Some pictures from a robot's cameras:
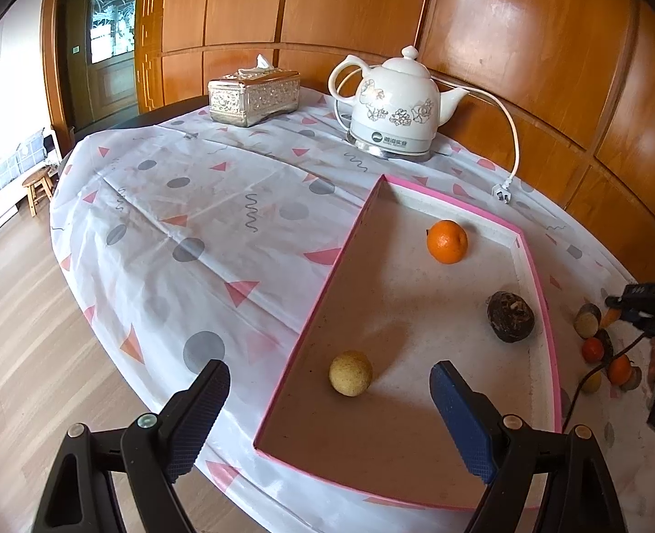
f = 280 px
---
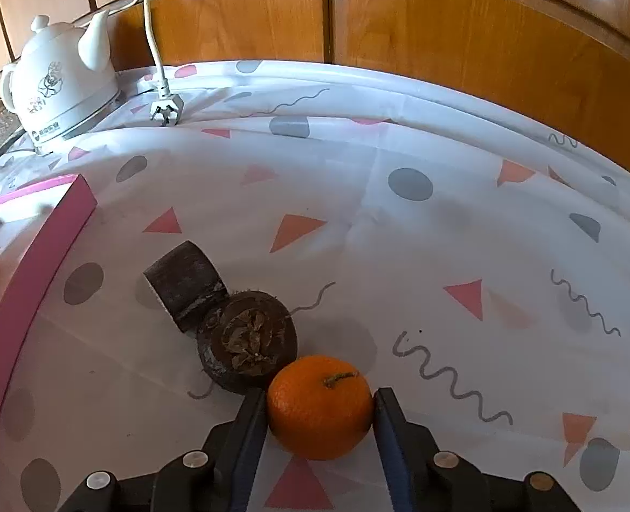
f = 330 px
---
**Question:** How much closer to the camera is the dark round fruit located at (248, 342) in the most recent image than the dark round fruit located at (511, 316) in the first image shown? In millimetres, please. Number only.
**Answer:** 65

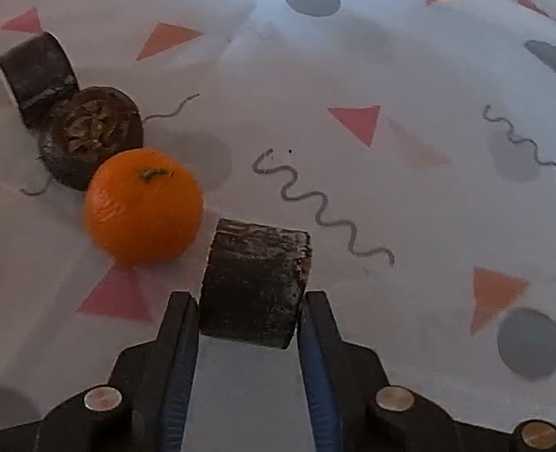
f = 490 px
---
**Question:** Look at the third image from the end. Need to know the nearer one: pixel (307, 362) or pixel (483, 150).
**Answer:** pixel (307, 362)

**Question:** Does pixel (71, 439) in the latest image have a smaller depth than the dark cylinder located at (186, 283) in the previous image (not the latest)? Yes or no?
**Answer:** Yes

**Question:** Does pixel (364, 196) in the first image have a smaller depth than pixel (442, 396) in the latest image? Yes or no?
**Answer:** No

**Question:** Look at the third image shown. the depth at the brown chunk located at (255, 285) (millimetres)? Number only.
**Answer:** 119

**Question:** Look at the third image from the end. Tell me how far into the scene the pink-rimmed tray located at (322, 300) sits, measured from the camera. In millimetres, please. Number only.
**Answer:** 177

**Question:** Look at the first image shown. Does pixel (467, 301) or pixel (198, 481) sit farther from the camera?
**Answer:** pixel (467, 301)

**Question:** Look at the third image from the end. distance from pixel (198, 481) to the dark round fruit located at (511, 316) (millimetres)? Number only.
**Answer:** 265

